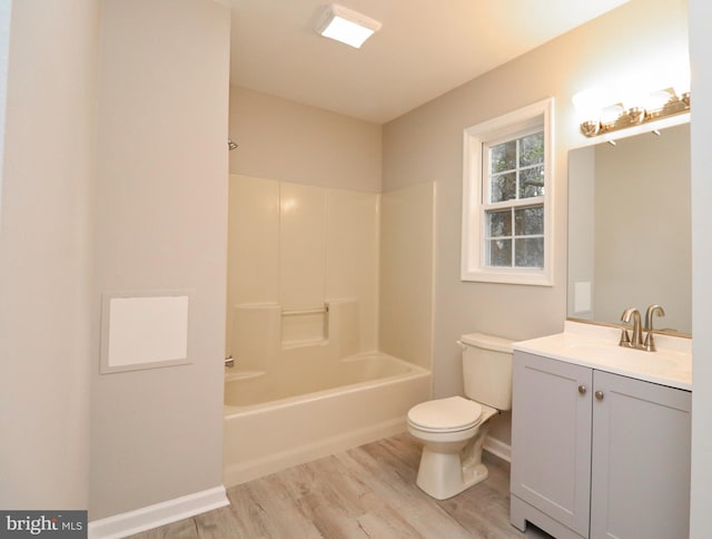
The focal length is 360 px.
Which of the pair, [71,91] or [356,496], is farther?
[356,496]

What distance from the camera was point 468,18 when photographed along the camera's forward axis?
6.31 feet

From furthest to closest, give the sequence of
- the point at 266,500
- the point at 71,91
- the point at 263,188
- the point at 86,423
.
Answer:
the point at 263,188
the point at 266,500
the point at 86,423
the point at 71,91

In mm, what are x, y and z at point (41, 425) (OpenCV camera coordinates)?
(-725, 361, 825)

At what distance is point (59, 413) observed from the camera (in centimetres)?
102

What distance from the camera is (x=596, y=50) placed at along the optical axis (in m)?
1.90

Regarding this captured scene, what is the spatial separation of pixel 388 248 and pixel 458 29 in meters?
1.82

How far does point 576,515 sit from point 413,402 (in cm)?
137

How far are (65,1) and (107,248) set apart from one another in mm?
954

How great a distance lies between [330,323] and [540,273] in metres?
1.75

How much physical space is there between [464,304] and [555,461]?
122cm

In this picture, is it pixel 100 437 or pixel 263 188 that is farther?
pixel 263 188

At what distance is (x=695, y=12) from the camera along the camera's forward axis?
3.24ft

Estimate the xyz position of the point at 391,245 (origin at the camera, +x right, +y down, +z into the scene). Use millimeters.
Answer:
(330, -225, 3365)

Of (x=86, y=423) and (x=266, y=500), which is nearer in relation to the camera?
(x=86, y=423)

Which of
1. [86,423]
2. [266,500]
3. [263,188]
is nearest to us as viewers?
[86,423]

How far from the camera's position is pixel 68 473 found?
117cm

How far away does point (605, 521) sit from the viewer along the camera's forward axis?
140 centimetres

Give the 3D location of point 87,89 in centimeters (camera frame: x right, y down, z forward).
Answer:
(-103, -69, 137)

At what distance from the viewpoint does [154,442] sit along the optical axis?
1720 mm

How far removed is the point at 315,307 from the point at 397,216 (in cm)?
112

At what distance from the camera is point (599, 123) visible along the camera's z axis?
6.18 feet

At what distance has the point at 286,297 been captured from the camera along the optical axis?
304 cm
